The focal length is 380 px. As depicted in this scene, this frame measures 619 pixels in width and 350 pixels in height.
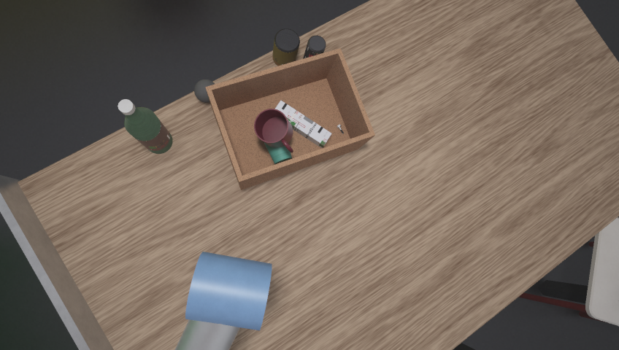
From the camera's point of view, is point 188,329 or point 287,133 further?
point 287,133

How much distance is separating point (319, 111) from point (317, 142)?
111 millimetres

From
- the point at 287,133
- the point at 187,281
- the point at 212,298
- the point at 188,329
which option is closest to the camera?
the point at 212,298

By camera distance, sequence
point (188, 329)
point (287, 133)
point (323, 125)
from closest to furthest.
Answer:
point (188, 329)
point (287, 133)
point (323, 125)

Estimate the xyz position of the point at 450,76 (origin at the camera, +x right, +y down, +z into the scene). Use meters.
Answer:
(0.471, -0.329, 1.278)

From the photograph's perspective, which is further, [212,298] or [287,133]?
[287,133]

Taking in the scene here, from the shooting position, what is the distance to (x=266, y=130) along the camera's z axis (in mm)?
1073

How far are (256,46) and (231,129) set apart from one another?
3.342 ft

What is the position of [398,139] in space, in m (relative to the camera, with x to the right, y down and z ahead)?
(0.284, -0.113, 1.214)

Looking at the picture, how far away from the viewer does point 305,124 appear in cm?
113.3

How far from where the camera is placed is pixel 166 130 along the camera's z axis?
103.6cm

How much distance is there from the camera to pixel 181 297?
1.044 m

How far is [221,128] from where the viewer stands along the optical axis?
3.161ft

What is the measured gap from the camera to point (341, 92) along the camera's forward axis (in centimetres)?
112.6

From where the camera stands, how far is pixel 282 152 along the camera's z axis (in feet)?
3.542

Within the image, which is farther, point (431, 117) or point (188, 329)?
point (431, 117)

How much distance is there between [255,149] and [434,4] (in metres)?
0.804

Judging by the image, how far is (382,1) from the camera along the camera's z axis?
50.64 inches

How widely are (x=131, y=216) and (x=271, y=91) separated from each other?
0.533 meters

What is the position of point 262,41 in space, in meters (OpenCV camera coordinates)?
(-0.248, -0.705, 2.009)

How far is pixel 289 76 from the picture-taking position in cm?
108.3

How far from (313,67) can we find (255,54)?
1.012 metres

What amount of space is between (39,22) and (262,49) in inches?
42.37
